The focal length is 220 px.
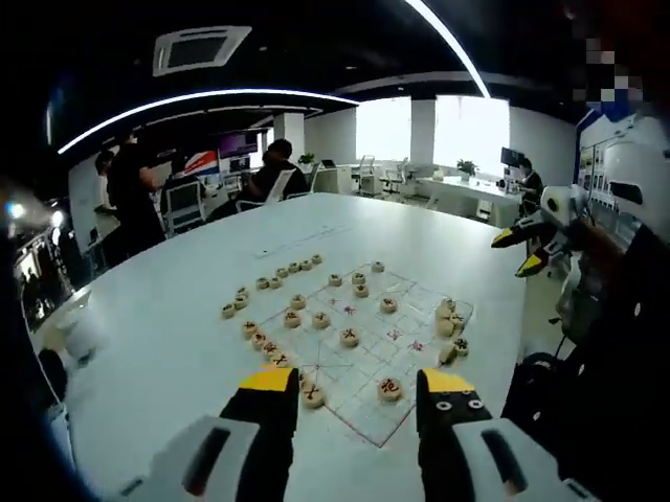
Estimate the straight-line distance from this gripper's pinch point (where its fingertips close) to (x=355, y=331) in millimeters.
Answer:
174

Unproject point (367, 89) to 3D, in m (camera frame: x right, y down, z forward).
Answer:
(0.370, -4.234, 3.861)

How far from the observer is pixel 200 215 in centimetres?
216.7

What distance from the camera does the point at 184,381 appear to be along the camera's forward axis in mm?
208

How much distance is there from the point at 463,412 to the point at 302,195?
8.565 ft

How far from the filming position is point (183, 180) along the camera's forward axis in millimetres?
1810

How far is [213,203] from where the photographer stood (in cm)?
239.4

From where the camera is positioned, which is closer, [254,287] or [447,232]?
[254,287]

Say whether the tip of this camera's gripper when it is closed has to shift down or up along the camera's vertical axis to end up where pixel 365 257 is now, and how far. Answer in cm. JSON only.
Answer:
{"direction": "up", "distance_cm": 8.0}

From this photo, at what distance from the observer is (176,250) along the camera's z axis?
611mm

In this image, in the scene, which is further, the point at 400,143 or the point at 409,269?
the point at 400,143

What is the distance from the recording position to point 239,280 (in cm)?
43.2

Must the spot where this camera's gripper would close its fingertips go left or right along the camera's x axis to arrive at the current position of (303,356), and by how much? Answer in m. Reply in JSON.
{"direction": "left", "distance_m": 0.062}

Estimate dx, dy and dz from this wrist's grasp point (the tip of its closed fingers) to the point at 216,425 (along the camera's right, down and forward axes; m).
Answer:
(-0.040, -0.001, -0.077)

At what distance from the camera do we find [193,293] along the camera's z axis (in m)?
0.39

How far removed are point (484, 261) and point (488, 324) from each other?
0.24 m

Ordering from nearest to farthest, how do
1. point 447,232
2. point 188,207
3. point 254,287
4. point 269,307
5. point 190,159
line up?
1. point 269,307
2. point 254,287
3. point 447,232
4. point 188,207
5. point 190,159

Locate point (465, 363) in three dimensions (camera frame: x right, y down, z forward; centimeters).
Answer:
(14.9, 12.3, 24.5)

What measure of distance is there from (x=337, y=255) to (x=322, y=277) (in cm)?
10.0

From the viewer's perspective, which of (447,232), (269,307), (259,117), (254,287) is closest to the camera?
(269,307)

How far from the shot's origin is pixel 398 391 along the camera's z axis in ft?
0.69

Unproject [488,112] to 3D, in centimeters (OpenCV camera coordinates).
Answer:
(265.2, -307.9, 283.9)

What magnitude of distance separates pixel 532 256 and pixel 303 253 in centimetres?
49.3

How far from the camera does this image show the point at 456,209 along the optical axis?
2.92m

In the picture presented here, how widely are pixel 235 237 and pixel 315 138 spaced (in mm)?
6263

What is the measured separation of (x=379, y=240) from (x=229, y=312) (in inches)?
16.71

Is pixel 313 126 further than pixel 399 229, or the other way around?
pixel 313 126
